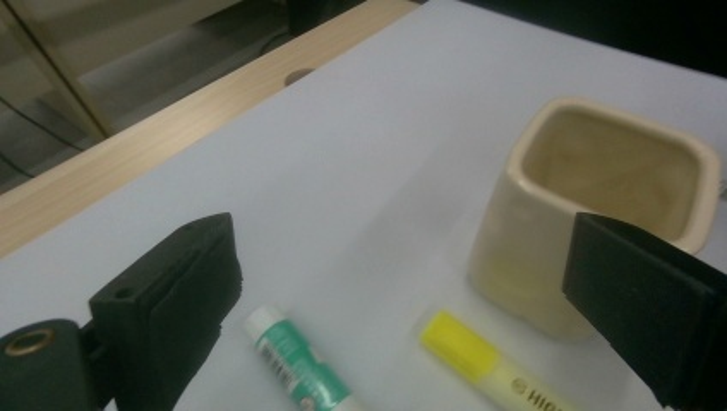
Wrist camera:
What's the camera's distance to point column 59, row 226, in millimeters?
283 mm.
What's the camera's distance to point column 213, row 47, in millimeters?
1675 mm.
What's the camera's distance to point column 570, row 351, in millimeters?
221 mm.
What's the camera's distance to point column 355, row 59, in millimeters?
421 mm.
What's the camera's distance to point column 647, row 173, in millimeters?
196 mm.
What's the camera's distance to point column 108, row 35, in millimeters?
1167 mm.
